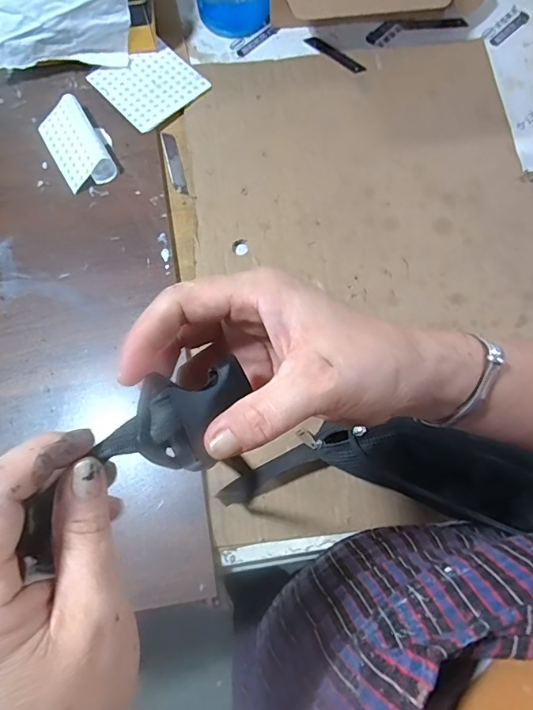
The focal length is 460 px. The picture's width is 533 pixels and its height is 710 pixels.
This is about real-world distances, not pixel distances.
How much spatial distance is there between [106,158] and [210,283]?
0.47 metres

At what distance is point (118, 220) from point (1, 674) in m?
0.52

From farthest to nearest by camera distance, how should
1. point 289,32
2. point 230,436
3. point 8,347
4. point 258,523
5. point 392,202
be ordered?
1. point 289,32
2. point 392,202
3. point 8,347
4. point 258,523
5. point 230,436

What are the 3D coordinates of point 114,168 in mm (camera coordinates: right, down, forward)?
(-195, -238, 587)

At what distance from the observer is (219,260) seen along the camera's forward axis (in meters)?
0.57

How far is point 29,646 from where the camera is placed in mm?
151

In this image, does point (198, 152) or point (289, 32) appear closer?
point (198, 152)

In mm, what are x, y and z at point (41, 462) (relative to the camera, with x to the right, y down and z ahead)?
(-82, 39, 167)

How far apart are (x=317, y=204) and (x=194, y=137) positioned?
0.19 meters

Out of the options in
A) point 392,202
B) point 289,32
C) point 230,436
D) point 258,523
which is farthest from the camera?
point 289,32

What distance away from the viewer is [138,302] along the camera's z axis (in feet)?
1.77

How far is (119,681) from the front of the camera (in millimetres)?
168

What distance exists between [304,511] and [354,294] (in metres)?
0.26

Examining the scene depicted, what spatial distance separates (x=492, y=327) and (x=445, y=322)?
0.05 meters

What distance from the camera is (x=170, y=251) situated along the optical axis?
56.3 cm

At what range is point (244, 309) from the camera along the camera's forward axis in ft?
0.66

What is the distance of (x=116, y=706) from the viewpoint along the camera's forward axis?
16.9 centimetres

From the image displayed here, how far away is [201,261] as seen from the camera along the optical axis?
56.7 centimetres

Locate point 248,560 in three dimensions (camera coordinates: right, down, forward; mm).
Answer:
(-19, 214, 478)

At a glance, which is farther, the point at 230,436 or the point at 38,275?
the point at 38,275

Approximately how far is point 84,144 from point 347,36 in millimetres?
416

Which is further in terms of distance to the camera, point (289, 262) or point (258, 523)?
point (289, 262)

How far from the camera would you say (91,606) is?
162 mm
